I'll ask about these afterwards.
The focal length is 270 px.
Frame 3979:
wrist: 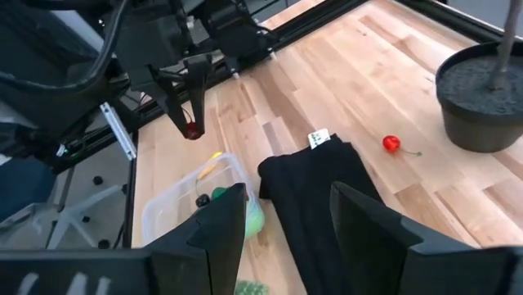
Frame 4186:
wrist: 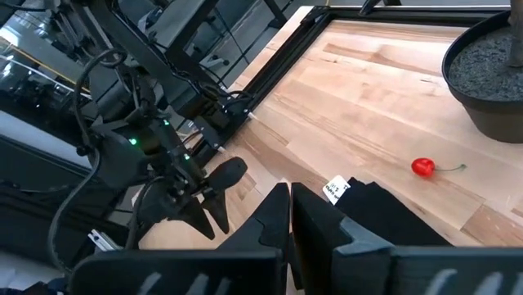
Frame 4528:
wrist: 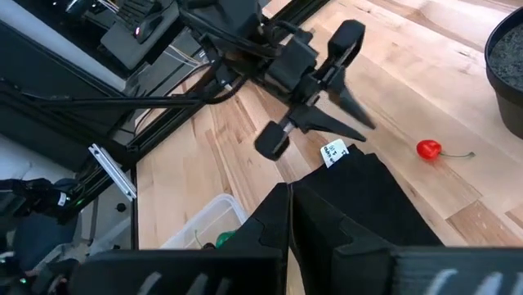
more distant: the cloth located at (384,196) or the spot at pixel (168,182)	The spot at pixel (168,182)
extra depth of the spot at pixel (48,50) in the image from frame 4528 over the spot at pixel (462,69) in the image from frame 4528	92 inches
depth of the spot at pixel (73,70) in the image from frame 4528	111 inches
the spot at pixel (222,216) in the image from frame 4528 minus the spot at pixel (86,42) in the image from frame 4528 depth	-111 inches
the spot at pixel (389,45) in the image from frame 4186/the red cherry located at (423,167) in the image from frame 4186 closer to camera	The red cherry located at (423,167) in the image from frame 4186
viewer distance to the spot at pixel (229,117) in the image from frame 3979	24 inches
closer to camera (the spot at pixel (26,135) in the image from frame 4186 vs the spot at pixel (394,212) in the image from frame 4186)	The spot at pixel (394,212) in the image from frame 4186
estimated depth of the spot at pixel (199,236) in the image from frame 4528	14 inches
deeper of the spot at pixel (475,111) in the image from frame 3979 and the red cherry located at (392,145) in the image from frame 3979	The red cherry located at (392,145) in the image from frame 3979
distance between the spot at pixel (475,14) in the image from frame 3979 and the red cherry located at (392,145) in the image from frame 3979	13 inches
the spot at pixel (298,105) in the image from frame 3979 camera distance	21 inches
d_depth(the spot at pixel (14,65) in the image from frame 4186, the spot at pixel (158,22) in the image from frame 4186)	60 inches
